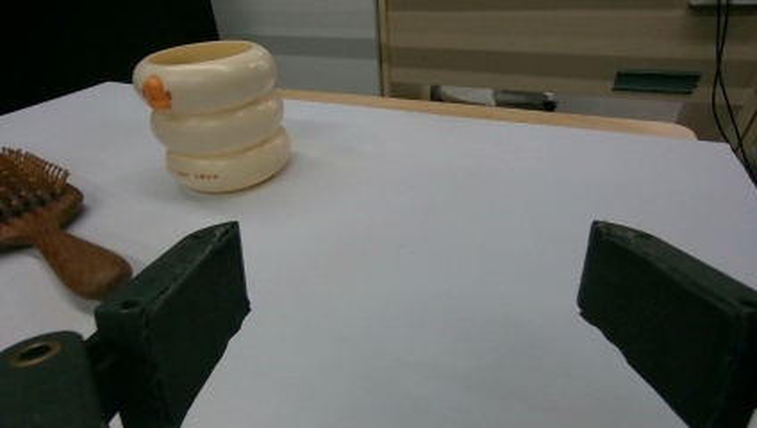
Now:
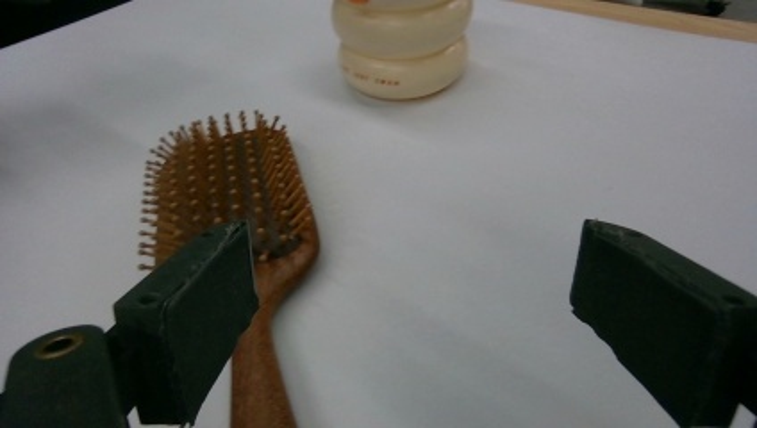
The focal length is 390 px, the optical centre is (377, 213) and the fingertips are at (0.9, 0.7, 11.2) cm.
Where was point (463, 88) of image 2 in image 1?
[290, 175]
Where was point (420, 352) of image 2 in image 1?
out of view
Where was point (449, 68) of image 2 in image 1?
[269, 158]
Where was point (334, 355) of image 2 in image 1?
out of view
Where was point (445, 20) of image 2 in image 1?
[258, 116]
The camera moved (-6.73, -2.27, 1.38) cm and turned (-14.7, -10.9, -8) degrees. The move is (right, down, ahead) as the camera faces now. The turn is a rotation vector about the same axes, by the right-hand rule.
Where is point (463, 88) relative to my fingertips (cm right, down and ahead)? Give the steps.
In image 1: (290, 175)
Lens distortion: small
Corrected for the turn = (290, 175) rotated by (14.7, 10.9, 8) degrees = (376, 64)
Shift in x = 376 - 463 = -87 px
Pixels from centre = 376 - 377 = -1 px
Depth = (focal length · move right - pixels from centre · move ahead) / shift = (390 · (-6.73) - (-1) · 1.38) / (-87) = (-2624.7 - (-1.38)) / (-87) = -2623.32 / (-87) = 30.2 cm
Right of the camera = (x - centre x) · depth / focal length = (463 - 377) · 30.2 / 390 = 6.7 cm
Down from the camera = (y - centre y) · depth / focal length = (88 - 213) · 30.2 / 390 = -9.7 cm
From the fingertips = (right, down, depth) - fingertips = (6.7, -9.7, 30.2) - (0.9, 0.7, 11.2) = (5.8, -10.4, 19.0) cm
If I closed now, would that point be between the fingertips? no
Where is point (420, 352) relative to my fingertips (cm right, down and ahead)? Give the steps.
In image 1: out of view, so can't triangulate
Depth ≈ 16.8 cm
Right of the camera = (x - centre x) · depth / focal length = (420 - 377) · 16.8 / 390 = 1.9 cm
Down from the camera = (y - centre y) · depth / focal length = (352 - 213) · 16.8 / 390 = 6.0 cm
From the fingertips = (right, down, depth) - fingertips = (1.9, 6.0, 16.8) - (0.9, 0.7, 11.2) = (1.0, 5.3, 5.6) cm
If I closed now, would that point be between the fingertips? no
